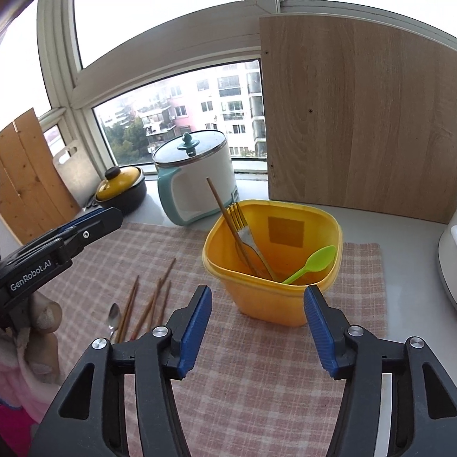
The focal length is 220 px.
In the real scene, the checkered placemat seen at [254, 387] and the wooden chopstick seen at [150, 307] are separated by 21.9 cm, point to point.
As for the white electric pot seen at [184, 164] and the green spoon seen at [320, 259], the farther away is the white electric pot.
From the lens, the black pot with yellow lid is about 47.6 cm away.
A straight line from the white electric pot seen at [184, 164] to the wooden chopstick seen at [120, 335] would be 33.1 cm long.
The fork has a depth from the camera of 28.3 cm.
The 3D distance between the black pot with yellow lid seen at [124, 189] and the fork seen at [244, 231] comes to 39.7 cm.
